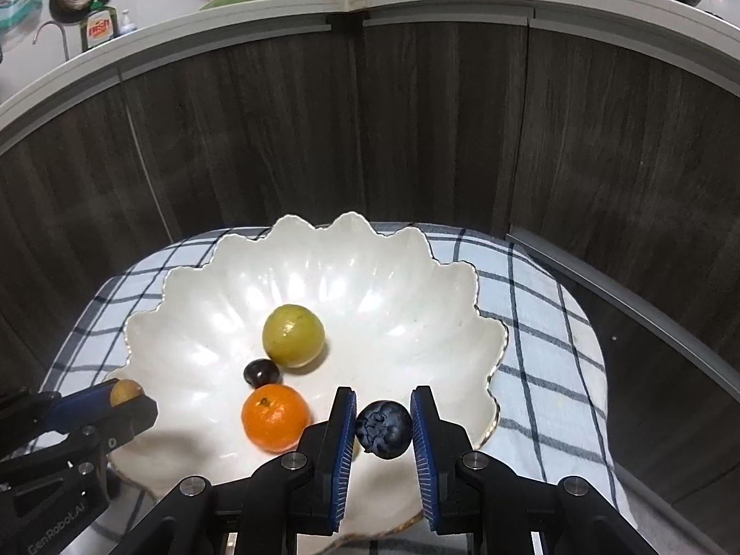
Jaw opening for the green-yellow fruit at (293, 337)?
46 millimetres
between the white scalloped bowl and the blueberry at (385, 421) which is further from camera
The white scalloped bowl
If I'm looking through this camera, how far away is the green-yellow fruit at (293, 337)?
235 millimetres
